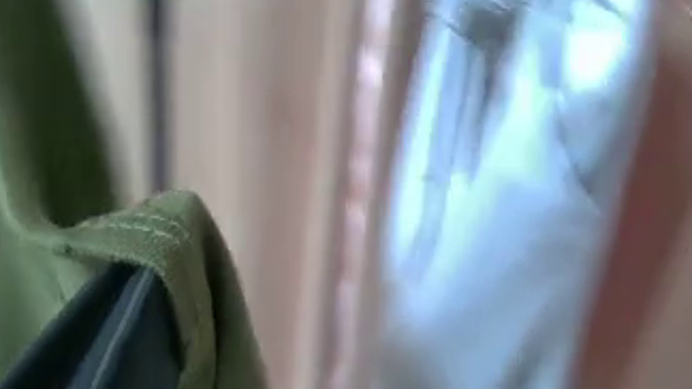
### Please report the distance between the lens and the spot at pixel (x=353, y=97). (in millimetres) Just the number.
840

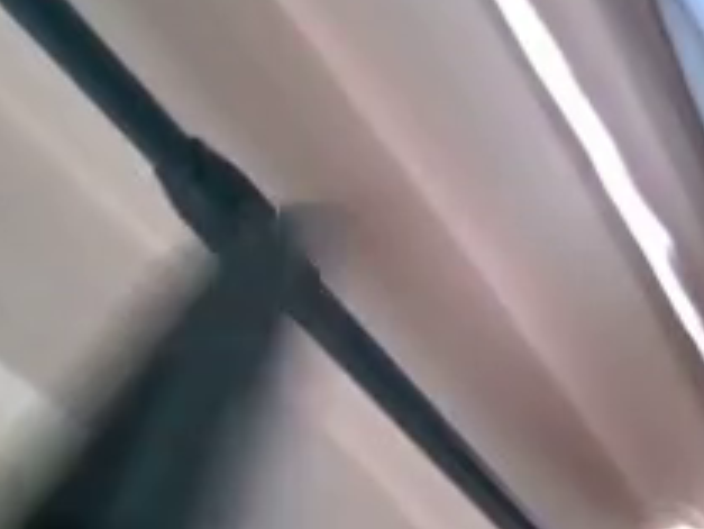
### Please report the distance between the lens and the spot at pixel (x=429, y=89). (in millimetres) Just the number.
761

